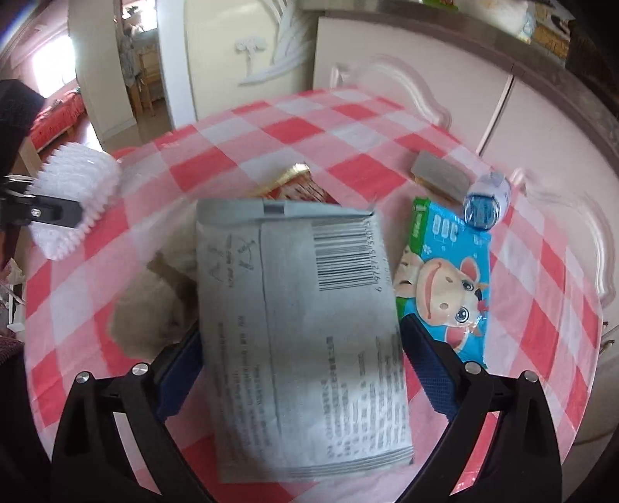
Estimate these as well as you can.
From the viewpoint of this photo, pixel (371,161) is 21.5 centimeters away.
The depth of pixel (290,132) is 24.1 centimeters.
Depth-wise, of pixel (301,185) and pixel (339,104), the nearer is pixel (301,185).
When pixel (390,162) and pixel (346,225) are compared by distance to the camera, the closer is pixel (346,225).
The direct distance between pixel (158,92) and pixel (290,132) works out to 250.9 centimeters.
